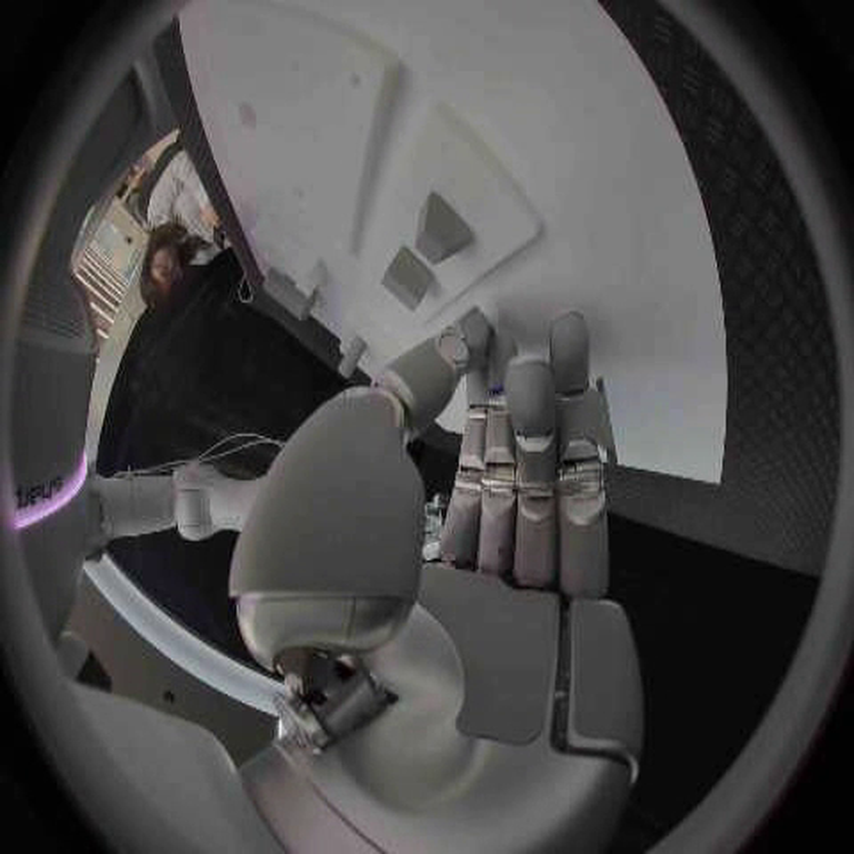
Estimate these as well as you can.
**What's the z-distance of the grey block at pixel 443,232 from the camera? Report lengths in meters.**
0.076 meters

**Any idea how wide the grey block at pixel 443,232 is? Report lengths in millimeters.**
18 millimeters

